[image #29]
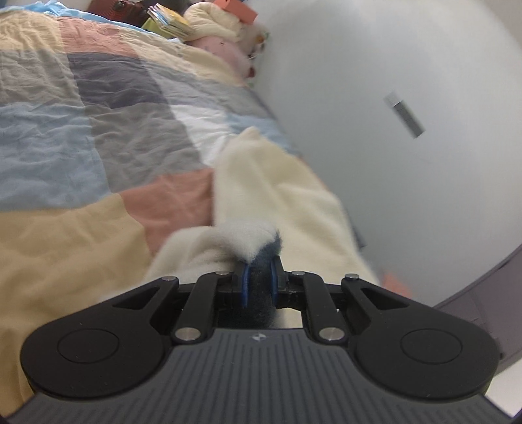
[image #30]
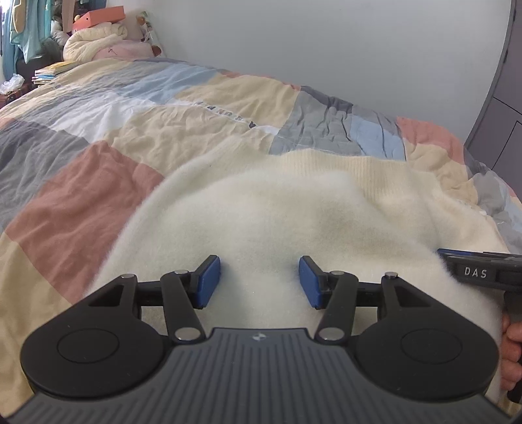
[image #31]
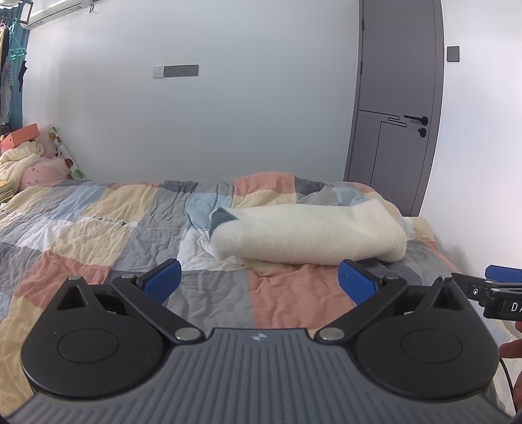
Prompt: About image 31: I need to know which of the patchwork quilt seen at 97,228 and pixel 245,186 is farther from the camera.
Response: Pixel 245,186.

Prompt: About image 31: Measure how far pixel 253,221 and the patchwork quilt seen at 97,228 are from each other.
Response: Approximately 46.2 cm.

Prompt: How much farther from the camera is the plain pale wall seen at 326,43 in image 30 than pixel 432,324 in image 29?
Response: 116.8 cm.

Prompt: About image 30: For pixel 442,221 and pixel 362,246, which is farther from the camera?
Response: Pixel 442,221.

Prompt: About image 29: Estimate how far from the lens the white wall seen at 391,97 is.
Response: Approximately 141.5 cm.

